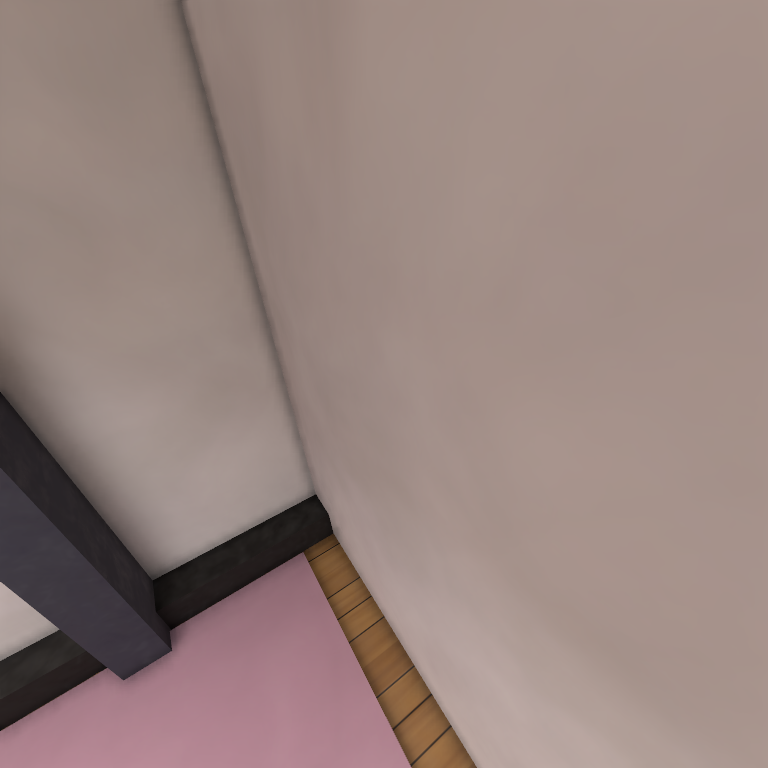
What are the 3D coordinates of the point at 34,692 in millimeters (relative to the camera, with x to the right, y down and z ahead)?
(-737, 650, 762)

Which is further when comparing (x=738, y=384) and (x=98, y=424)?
(x=98, y=424)

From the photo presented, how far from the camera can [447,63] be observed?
0.191 metres

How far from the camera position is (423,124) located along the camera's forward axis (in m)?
0.220

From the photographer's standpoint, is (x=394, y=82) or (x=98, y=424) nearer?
(x=394, y=82)

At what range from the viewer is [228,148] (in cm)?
57.7

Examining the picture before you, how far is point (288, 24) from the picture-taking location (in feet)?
1.000

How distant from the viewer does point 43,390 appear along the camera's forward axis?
0.624 meters

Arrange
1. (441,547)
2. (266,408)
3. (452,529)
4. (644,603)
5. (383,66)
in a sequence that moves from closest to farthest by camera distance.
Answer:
(644,603) < (383,66) < (452,529) < (441,547) < (266,408)

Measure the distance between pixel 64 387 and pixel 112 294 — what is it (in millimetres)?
189

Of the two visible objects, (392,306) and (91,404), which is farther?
(91,404)

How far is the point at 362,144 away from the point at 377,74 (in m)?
0.047

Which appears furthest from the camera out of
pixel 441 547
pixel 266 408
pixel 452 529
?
pixel 266 408

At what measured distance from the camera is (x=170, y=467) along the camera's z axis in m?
0.809

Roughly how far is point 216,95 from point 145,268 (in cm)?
29.6

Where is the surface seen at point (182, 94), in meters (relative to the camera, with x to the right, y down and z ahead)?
(-0.312, -0.449, 0.560)

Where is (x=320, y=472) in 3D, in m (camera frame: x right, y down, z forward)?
(-0.160, 0.223, 0.910)

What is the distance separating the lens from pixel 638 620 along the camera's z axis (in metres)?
0.217

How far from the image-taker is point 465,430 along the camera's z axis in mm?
300

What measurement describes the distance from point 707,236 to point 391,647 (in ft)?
3.152

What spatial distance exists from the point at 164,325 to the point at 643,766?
83.0 cm

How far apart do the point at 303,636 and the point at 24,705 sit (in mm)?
582

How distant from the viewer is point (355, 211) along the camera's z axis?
32.2 centimetres
